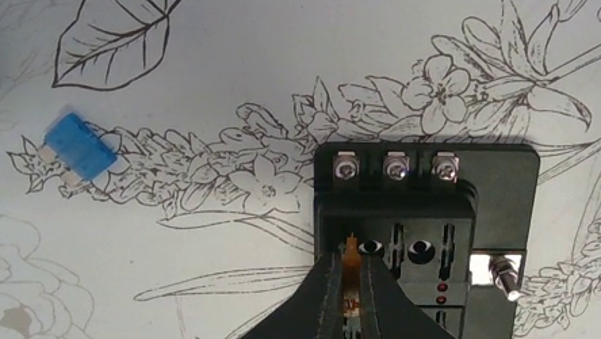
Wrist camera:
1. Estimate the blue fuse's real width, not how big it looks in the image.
19 millimetres.
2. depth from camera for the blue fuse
161 millimetres.
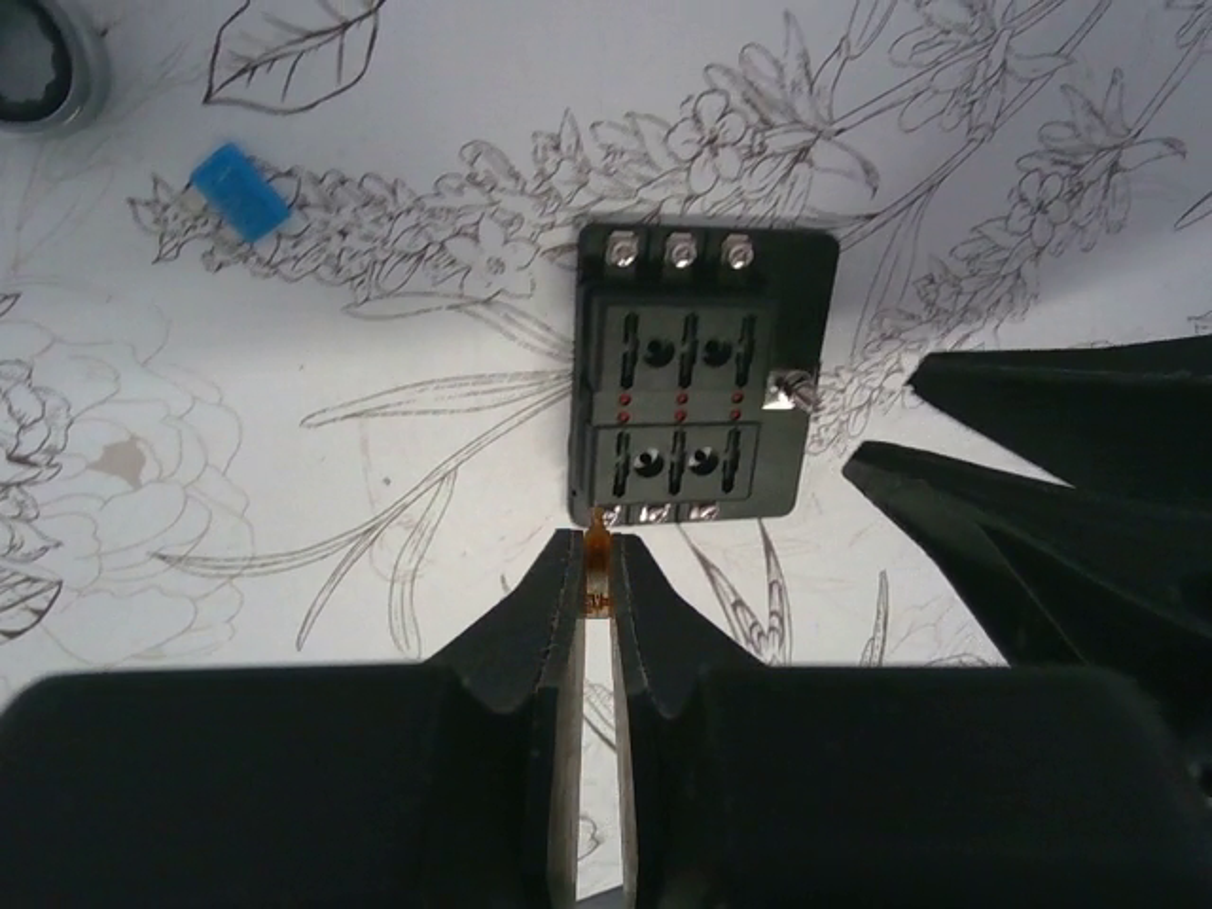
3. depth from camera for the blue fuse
164 millimetres.
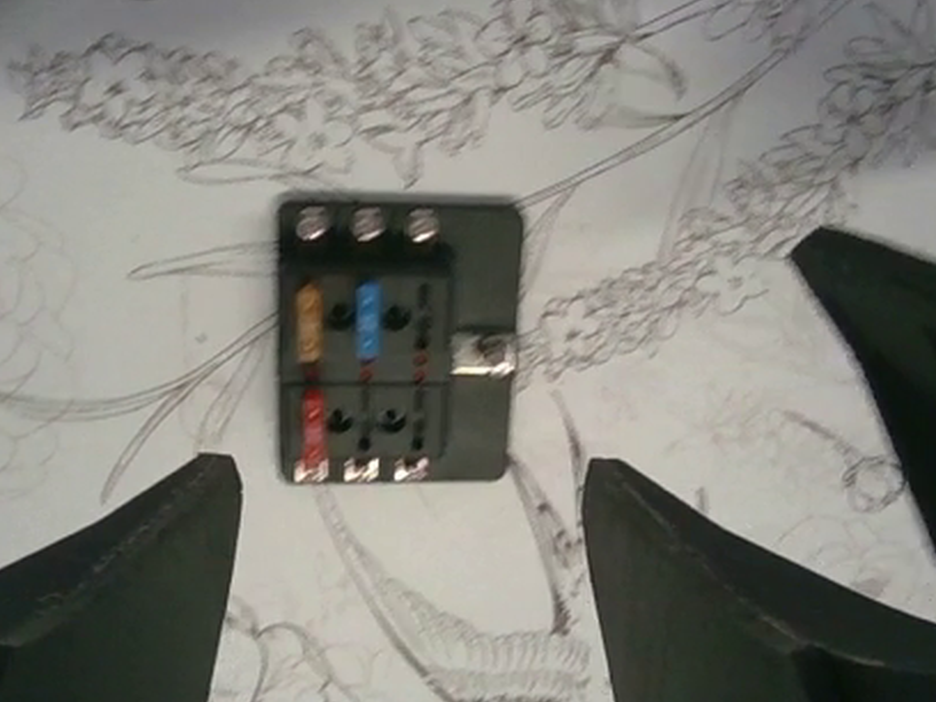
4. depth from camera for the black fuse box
242 millimetres.
